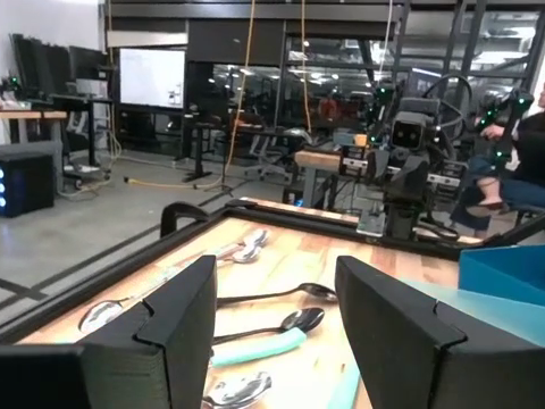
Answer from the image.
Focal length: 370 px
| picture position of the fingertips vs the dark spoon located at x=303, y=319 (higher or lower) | higher |
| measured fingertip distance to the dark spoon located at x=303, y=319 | 337 millimeters |
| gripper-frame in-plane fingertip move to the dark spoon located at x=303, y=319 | right 58 millimeters; down 209 millimeters |
